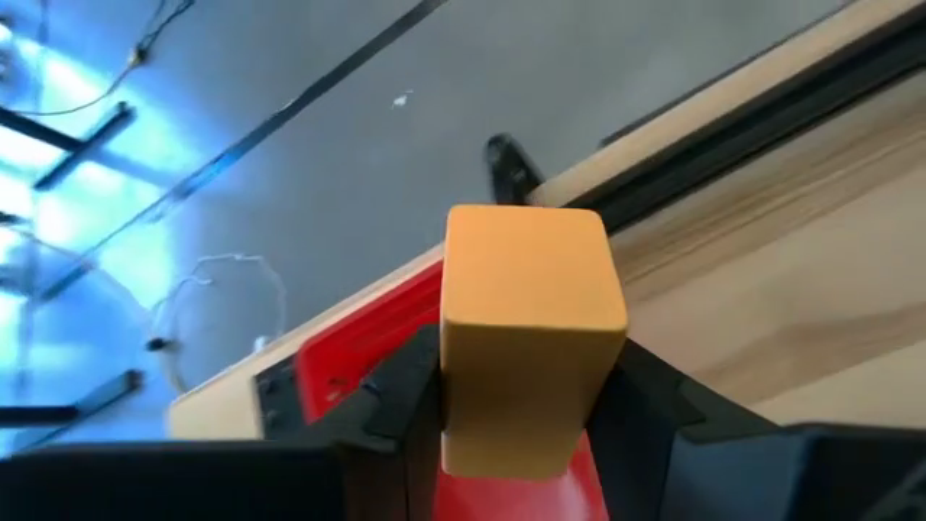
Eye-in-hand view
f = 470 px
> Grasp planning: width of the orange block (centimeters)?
2.9 cm
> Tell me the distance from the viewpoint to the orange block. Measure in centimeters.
7.8 cm
